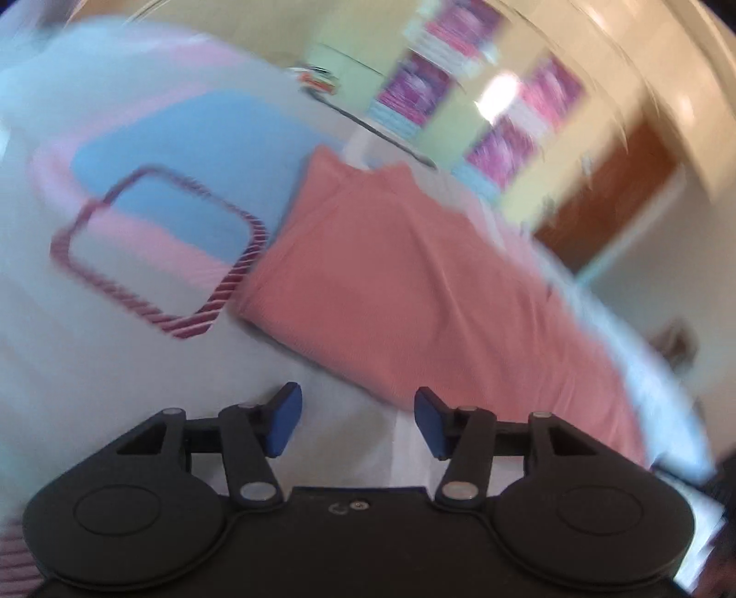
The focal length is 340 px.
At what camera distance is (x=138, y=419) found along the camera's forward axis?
0.11 m

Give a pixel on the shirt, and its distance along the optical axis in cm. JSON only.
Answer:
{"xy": [391, 276], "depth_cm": 25.7}

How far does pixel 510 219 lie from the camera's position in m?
2.56

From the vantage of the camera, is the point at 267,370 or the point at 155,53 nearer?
the point at 267,370

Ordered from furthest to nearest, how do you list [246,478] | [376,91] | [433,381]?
[376,91] → [433,381] → [246,478]

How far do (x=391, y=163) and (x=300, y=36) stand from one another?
6.176 ft

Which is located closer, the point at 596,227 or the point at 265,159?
the point at 265,159

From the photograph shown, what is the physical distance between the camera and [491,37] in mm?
1652

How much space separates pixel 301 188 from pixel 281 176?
2.1cm

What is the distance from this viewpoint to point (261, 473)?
0.07 metres

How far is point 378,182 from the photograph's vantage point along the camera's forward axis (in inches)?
13.93

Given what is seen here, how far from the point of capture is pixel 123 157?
0.18 meters

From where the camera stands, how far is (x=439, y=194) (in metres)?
0.47

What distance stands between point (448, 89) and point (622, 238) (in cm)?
236.5

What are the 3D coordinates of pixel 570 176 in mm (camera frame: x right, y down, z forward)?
(1894, -1230, 2527)

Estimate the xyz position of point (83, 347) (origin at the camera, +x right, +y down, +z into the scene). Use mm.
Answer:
(-122, 16, 112)

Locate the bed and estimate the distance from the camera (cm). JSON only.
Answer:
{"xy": [92, 345], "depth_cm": 11.5}

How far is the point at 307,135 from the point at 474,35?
2.28 meters

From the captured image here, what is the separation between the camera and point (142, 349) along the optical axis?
129 mm
